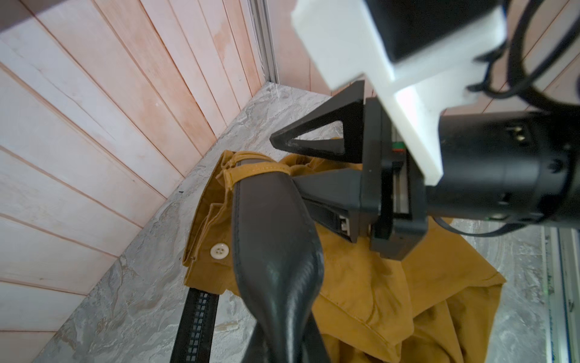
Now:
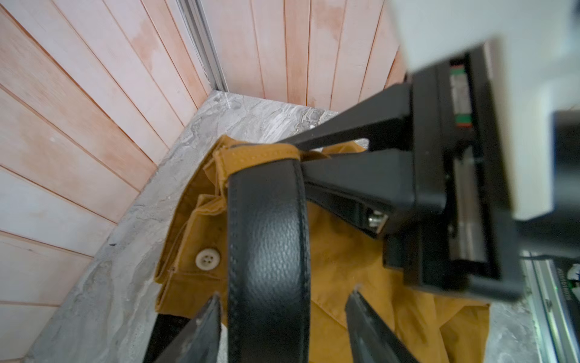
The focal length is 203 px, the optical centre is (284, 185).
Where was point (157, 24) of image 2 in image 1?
[232, 24]
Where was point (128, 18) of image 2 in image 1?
[214, 19]
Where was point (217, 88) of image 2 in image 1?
[270, 80]
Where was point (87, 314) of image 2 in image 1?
[160, 237]
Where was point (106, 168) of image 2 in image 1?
[184, 132]
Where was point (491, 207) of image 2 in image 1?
moved
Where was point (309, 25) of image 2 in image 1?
hidden
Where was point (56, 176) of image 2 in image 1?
[155, 131]
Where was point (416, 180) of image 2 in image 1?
moved
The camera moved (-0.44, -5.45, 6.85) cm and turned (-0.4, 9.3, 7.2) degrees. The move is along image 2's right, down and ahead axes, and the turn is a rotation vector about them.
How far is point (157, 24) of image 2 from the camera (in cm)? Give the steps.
Match in image 1: (232, 24)
Lens distortion: small, but non-square pixels can throw off triangulation
Estimated depth ~ 38.4 cm
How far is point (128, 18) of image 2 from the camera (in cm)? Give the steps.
Match in image 1: (214, 19)
Lens distortion: small, but non-square pixels can throw off triangulation
Estimated depth ~ 33.7 cm
